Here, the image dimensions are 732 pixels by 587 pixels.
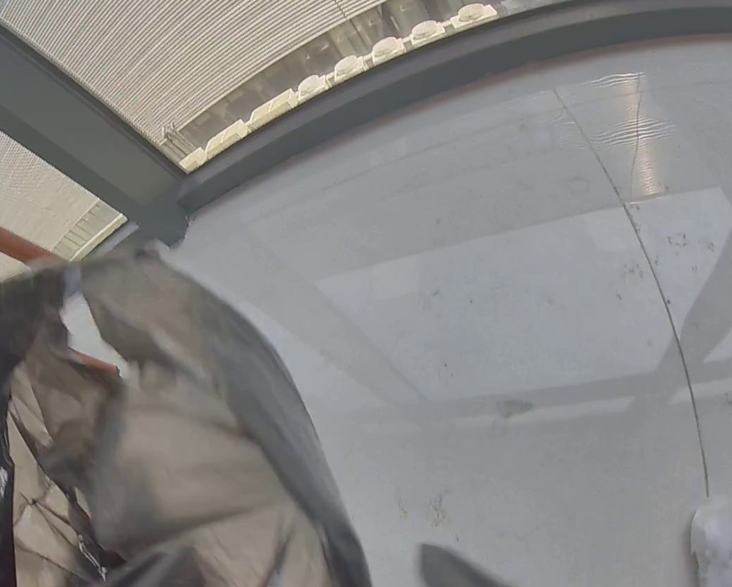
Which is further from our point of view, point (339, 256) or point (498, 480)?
point (339, 256)

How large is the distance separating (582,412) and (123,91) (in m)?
0.954

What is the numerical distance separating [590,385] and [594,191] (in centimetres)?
22.5

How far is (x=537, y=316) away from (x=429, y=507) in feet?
0.689

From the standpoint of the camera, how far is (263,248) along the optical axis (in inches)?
23.91

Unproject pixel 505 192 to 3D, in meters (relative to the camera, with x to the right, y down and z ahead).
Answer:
(0.171, -0.126, 0.443)

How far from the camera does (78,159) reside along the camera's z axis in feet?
1.885

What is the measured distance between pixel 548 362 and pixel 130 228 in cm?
102.6

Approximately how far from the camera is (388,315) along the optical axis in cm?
42.7

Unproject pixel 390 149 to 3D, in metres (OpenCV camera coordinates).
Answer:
(0.043, -0.230, 0.583)

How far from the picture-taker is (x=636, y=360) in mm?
286

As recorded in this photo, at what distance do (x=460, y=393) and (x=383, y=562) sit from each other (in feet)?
0.584

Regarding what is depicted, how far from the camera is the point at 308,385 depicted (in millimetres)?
427

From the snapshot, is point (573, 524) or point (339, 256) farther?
point (339, 256)

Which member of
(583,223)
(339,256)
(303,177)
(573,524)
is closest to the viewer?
(573,524)

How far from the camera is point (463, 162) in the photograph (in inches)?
19.68

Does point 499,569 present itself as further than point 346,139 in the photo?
No

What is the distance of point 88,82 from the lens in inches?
23.87

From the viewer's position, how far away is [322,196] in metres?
0.604

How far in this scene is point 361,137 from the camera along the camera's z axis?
640mm

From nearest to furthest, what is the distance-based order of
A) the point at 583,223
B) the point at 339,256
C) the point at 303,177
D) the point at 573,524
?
the point at 573,524, the point at 583,223, the point at 339,256, the point at 303,177

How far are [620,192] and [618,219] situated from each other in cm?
4.0

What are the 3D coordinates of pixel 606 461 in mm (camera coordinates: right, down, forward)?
(205, 128, 256)
